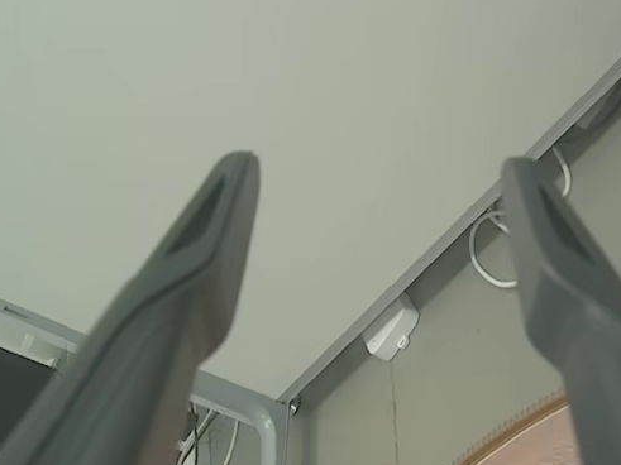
- Determine the additional camera distance of the surface at 114,199 over the surface at 292,37.
a) 5.6 in b) 3.6 in
- a) 5.6 in
- How far is the surface at 319,41 away from the surface at 292,37?
a) 4.0 in b) 1.2 in c) 1.8 in d) 2.7 in
- b) 1.2 in
- How far is the surface at 130,12 from where the picture was taken?
a) 26.0 in b) 17.9 in
- a) 26.0 in
- Say the depth of the surface at 319,41.
a) 26.8 in b) 17.2 in
- a) 26.8 in
- Say whether the surface at 17,137 sits closer to the lens than the surface at 453,272 does.
a) Yes b) No
- a) Yes
